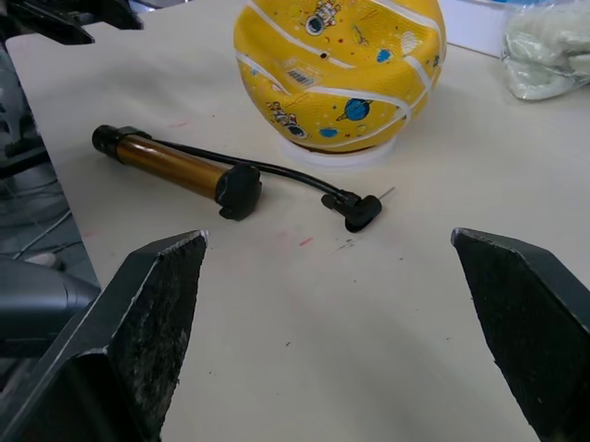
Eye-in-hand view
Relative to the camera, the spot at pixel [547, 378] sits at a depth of 0.07 metres.
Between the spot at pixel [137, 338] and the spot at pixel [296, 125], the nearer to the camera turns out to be the spot at pixel [137, 338].
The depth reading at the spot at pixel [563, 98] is 0.39 metres.
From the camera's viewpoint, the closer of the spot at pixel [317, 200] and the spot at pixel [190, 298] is the spot at pixel [190, 298].
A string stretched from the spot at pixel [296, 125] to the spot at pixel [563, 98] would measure 0.31 metres.
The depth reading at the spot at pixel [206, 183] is 0.28 metres.
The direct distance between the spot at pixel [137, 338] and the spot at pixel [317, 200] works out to 0.24 metres.
